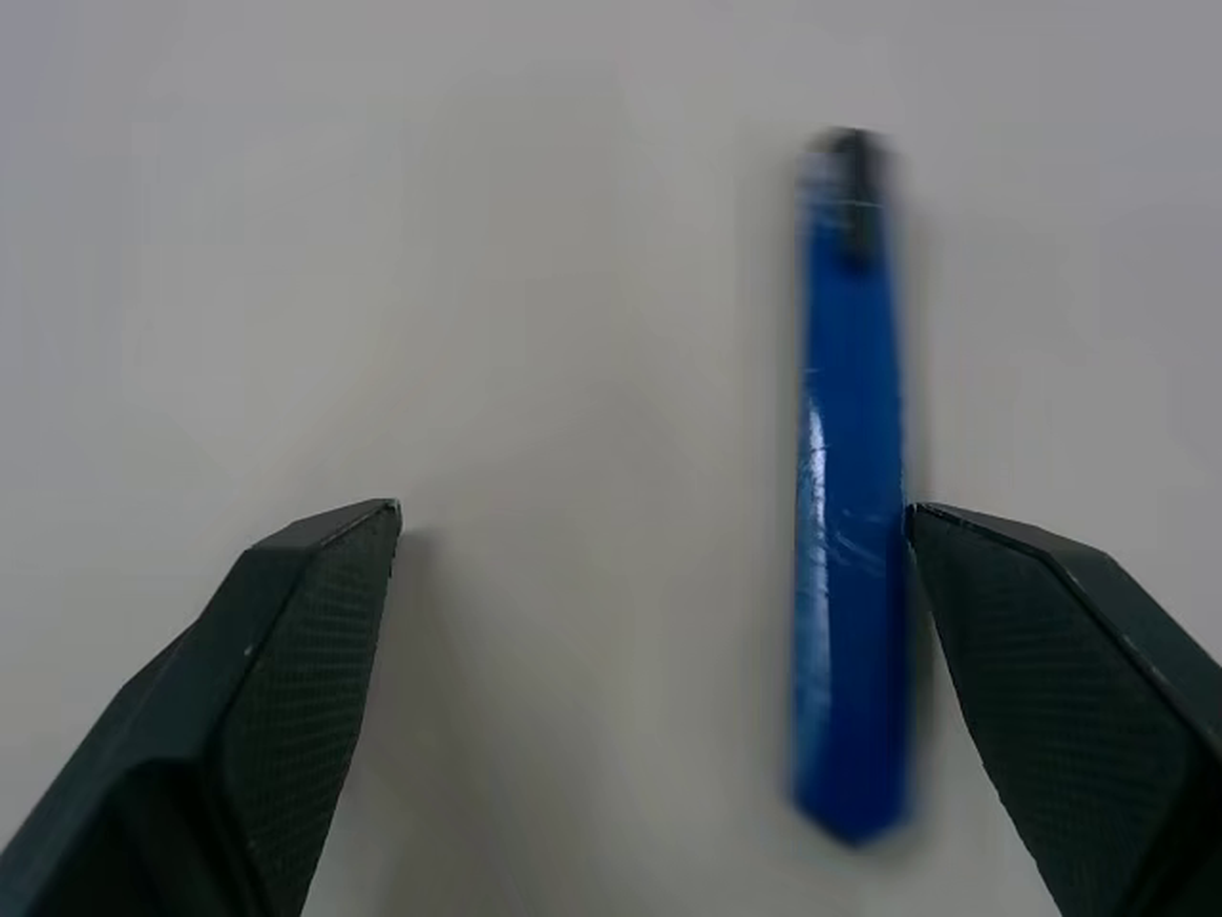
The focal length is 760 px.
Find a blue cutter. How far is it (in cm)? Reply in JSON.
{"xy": [848, 518], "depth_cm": 9.9}
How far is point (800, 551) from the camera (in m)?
0.099
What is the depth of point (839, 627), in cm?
9.5
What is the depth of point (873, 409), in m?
0.102
